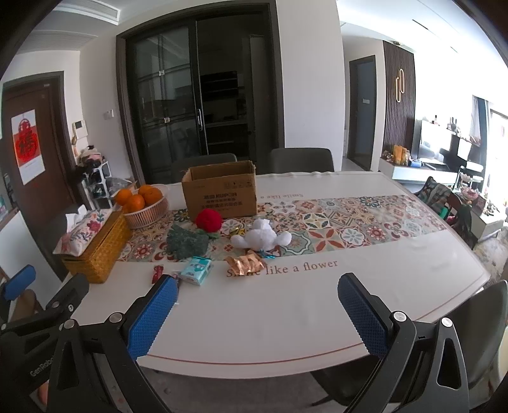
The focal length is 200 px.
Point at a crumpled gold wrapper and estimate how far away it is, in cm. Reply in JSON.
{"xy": [246, 264], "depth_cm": 44.4}
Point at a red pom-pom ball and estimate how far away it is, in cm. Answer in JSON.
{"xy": [209, 219], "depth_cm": 55.1}
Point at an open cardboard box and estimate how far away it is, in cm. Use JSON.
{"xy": [221, 192], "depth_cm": 59.7}
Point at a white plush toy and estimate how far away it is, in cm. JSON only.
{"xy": [262, 238], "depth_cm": 48.7}
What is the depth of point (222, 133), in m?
1.846
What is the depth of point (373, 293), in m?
0.362
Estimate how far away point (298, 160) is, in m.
1.017
